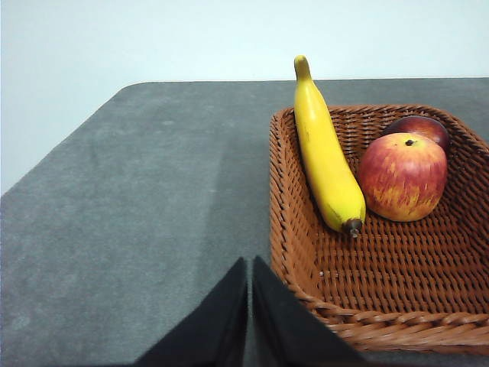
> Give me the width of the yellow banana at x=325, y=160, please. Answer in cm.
Approx. 3.7 centimeters.
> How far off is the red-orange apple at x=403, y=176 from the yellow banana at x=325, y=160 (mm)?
Approx. 68 millimeters.
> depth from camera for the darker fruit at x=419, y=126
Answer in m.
Approx. 0.328 meters.
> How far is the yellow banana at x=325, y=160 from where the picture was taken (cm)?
Approx. 31.5 centimeters.
